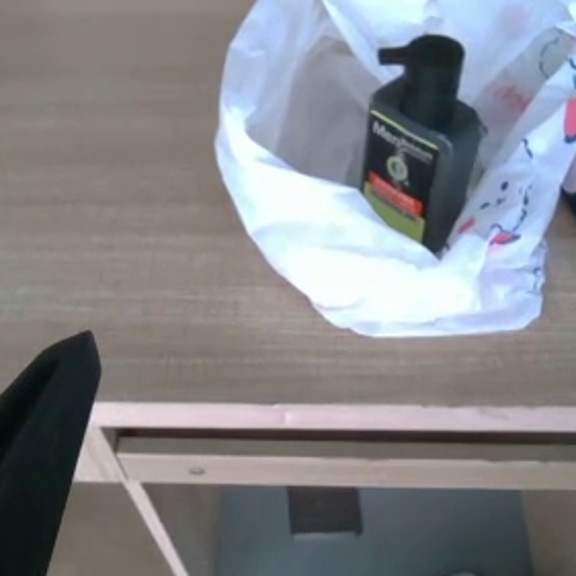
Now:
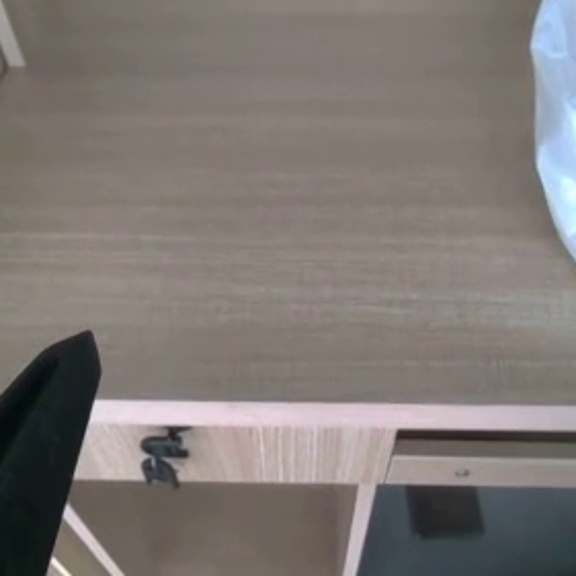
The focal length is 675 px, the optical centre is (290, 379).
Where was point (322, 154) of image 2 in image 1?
[60, 155]
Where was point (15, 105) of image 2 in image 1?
out of view
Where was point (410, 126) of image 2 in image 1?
[157, 126]
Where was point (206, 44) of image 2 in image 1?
out of view
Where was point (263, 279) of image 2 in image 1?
out of view
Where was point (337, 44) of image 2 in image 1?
[110, 45]
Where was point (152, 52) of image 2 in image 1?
out of view
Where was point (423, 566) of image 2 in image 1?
[296, 565]
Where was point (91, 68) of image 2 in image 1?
out of view
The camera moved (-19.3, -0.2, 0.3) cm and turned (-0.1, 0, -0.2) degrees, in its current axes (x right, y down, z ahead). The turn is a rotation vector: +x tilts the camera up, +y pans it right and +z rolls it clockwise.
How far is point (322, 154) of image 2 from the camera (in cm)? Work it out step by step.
In image 1: (60, 155)
Lens distortion: small
Without the rotation = (60, 155) rotated by (0.1, 0, 0.2) degrees = (61, 153)
Disparity in x = 61 - 322 = -261 px
Pixels from centre = 61 - 290 = -229 px
Depth = (focal length * move right - pixels from centre * move ahead) / disparity = (675 * (-19.3) - (-229) * 0.3) / (-261) = (-13027.5 - (-68.7)) / (-261) = -12958.8 / (-261) = 49.7 cm
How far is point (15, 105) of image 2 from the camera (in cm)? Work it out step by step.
In image 1: out of view, so can't triangulate
Estimated depth ~ 52.3 cm
